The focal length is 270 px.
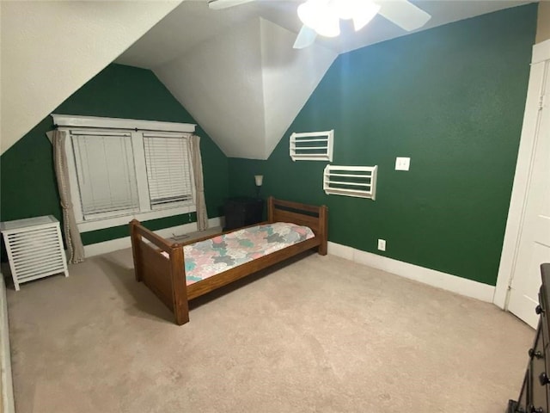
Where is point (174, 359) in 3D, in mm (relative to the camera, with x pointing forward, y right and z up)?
(1766, -653, -995)

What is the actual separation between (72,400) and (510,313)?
3077 mm

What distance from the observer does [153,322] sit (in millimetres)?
2137

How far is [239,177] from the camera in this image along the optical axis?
15.3ft

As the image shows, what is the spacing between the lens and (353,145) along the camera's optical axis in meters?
3.00

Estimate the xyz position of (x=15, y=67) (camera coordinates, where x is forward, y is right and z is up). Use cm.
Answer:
(145, -139, 74)

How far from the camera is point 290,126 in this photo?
3.61 metres

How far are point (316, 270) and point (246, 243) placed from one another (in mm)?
835

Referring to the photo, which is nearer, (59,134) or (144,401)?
(144,401)

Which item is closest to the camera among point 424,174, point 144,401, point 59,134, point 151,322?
point 144,401

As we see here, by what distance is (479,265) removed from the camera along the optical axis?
234cm

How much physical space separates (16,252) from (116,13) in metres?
2.46

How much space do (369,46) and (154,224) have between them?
362cm

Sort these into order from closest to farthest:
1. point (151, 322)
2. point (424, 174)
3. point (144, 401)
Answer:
point (144, 401) → point (151, 322) → point (424, 174)

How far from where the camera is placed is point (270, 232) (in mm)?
3279

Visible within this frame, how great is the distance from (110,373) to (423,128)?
305 centimetres

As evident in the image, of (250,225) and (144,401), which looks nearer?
(144,401)

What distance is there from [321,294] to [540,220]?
1.73 meters

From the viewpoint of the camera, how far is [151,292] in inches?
101

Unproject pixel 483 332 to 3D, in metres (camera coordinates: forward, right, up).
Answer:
(1.97, 1.52, -0.92)

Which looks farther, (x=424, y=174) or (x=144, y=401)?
(x=424, y=174)

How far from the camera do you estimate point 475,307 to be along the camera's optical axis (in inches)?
89.2

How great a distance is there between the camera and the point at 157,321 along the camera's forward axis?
2145mm
